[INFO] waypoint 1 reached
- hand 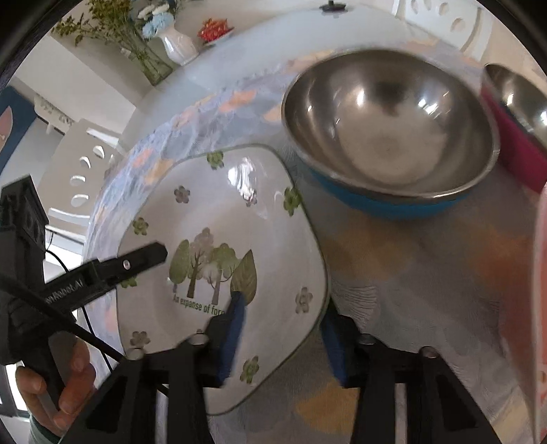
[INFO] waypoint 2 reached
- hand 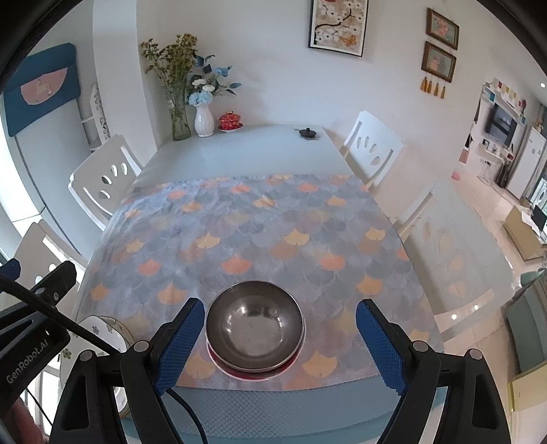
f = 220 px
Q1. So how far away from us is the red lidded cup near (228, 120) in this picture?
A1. Depth: 90.5 cm.

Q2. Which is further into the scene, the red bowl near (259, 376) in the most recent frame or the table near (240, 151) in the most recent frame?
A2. Looks like the table.

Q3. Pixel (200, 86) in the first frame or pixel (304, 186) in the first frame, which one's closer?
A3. Pretty sure it's pixel (304, 186) in the first frame.

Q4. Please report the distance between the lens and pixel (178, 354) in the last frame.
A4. Around 7.4 cm.

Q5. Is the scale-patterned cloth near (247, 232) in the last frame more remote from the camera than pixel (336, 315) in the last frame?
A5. yes

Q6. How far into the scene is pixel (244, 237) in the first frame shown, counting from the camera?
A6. 15.8 cm.

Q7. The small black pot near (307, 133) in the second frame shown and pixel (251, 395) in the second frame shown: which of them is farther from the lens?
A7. the small black pot near (307, 133) in the second frame shown

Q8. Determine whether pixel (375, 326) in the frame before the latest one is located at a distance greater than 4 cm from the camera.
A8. yes

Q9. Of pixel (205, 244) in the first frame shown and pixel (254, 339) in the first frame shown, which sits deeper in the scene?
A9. It would be pixel (205, 244) in the first frame shown.

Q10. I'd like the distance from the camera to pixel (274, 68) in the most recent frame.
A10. About 82.1 cm.

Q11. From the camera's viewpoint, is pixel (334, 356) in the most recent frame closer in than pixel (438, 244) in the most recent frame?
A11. yes

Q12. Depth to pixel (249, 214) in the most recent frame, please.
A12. Maybe 52.7 cm.

